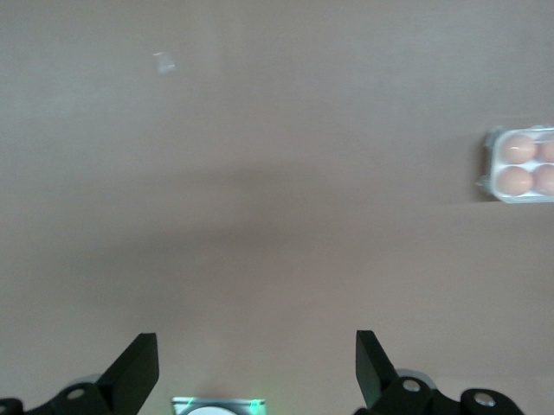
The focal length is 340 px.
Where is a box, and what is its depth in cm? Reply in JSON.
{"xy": [522, 165], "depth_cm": 46.8}
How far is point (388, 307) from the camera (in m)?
0.586
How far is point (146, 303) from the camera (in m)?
0.631
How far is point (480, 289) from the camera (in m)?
0.560
